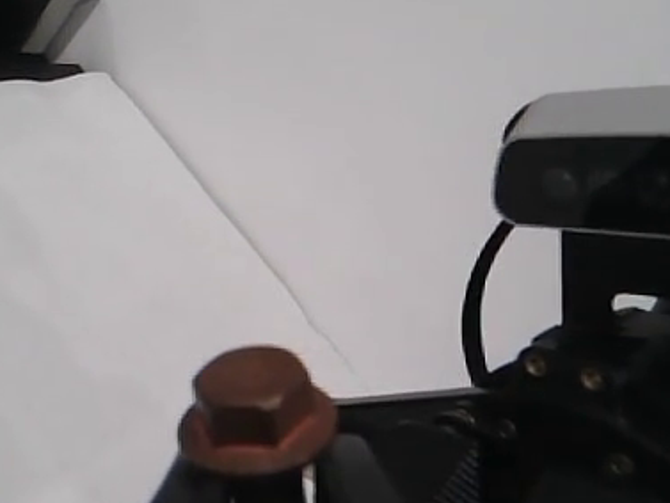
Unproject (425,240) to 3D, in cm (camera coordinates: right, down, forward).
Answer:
(7.1, -0.8, 70.2)

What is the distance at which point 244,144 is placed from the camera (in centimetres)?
74.8

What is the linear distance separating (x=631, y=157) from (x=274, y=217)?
23.40 inches

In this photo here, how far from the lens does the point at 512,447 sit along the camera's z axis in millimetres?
195

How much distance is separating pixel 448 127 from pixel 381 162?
0.060 metres

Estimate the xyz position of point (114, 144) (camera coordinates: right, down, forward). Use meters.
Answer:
(-0.184, -0.089, 0.723)

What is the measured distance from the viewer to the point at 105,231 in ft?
2.090

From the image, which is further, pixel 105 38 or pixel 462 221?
pixel 105 38

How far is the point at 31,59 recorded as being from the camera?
2.419 ft

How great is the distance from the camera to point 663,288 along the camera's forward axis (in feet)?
0.611

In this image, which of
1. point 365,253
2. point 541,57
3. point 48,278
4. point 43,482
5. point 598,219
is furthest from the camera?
point 365,253

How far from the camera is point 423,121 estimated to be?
2.248 feet

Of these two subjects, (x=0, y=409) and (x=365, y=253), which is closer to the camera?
(x=0, y=409)

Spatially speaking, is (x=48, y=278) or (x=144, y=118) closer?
(x=48, y=278)

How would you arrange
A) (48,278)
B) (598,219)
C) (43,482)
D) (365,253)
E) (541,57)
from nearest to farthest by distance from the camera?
(598,219) < (43,482) < (48,278) < (541,57) < (365,253)

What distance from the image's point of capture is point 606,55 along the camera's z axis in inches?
24.82

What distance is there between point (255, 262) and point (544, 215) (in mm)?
574

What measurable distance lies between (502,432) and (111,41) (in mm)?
669

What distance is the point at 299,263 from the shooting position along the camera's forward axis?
74.8 cm

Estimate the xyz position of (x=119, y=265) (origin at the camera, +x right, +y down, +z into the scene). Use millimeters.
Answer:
(-155, 10, 622)

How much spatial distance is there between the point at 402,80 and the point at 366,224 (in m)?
0.117

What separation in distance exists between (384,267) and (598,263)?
525mm

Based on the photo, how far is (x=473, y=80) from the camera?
2.186 ft
